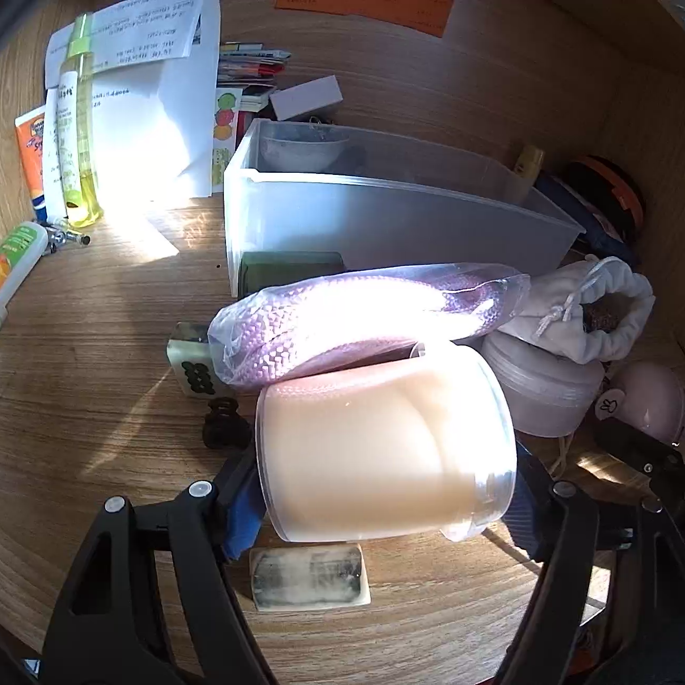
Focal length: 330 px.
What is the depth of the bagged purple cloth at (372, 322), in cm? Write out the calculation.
Actual size ~ 2.6 cm
Edges: (360, 271), (380, 354)
Size in pixels = sqrt((380 - 360)**2 + (354 - 271)**2) = 85 px
Distance from the camera = focal length * actual size / size in pixels = 330 * 2.6 / 85 = 10.1 cm
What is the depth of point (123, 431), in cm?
10.7
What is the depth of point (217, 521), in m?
0.063
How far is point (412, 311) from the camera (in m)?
0.096
